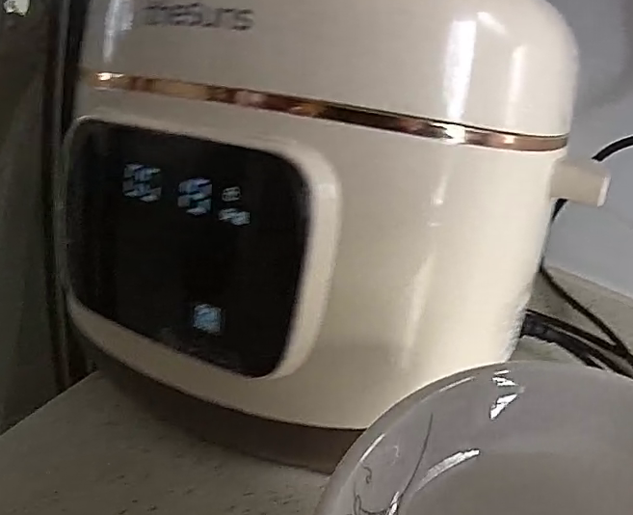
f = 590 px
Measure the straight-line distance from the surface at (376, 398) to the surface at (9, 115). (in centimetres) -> The real-world distance between the surface at (376, 398) and the surface at (9, 115) is approximately 49.9cm.
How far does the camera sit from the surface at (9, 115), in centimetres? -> Relative to the camera, the surface at (9, 115) sits at a depth of 53.1cm.
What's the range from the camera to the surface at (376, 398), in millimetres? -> From the viewpoint of this photo, the surface at (376, 398) is 216mm away.
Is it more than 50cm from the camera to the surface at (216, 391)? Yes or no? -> No.
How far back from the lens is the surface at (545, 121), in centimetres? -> The surface at (545, 121) is at a depth of 21.7cm.
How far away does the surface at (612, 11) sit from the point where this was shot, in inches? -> In this image, the depth of the surface at (612, 11) is roughly 15.4in.
